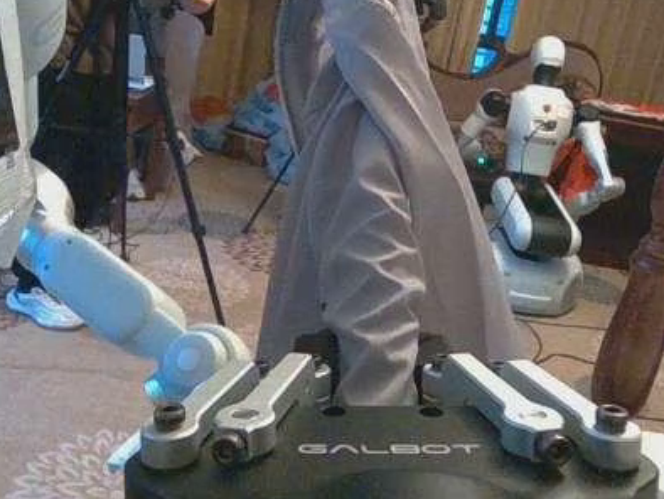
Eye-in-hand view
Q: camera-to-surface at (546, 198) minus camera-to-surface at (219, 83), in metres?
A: That's about -2.20m.
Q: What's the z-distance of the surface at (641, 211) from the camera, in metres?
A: The surface at (641, 211) sits about 3.43m away.
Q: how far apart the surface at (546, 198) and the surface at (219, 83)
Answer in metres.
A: ~3.02m
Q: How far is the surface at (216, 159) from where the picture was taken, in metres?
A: Roughly 4.29m.
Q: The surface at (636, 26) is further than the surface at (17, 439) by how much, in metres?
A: That's about 3.26m.
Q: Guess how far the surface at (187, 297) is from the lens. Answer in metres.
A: 2.44m, roughly.
